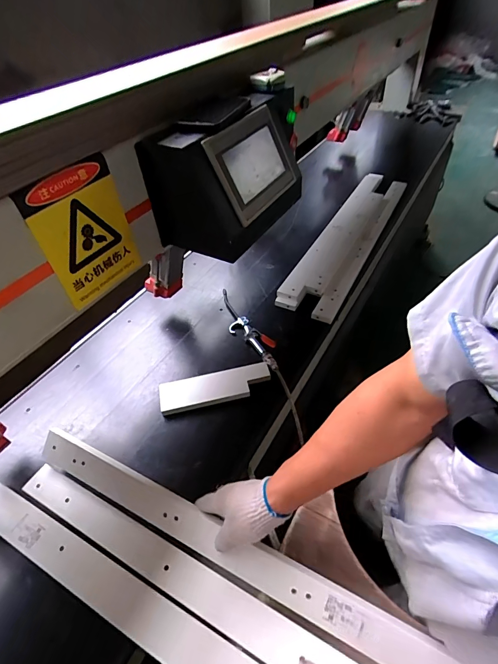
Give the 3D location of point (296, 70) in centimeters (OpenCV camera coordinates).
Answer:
(11.5, -62.5, 85.2)

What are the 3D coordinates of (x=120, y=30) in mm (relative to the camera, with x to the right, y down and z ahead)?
(-436, -1026, 1212)

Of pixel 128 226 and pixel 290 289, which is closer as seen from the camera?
pixel 128 226

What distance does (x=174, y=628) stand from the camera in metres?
0.492

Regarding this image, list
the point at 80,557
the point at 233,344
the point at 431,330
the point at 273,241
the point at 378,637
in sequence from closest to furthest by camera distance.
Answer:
the point at 431,330 < the point at 378,637 < the point at 80,557 < the point at 233,344 < the point at 273,241

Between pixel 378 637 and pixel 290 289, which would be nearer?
pixel 378 637

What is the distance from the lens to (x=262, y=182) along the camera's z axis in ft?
2.004

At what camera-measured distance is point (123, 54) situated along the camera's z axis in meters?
1.305

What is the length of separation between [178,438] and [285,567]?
0.298m

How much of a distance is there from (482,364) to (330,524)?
0.461m

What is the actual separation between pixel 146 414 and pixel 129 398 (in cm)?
6.0

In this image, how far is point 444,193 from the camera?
1.938 metres

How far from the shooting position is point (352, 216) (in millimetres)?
1036

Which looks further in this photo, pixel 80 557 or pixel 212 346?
pixel 212 346

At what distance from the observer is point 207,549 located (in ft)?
1.757

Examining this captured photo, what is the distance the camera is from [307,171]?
131.6 centimetres

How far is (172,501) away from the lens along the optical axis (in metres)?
0.568

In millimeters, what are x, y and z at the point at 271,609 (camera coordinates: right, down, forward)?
(31, 385, 494)

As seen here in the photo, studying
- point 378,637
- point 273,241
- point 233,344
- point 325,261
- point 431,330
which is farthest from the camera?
point 273,241

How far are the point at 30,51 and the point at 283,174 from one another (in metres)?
1.161

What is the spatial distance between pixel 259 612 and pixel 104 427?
0.436 m

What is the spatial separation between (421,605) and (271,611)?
0.685ft

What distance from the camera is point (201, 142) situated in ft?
1.734
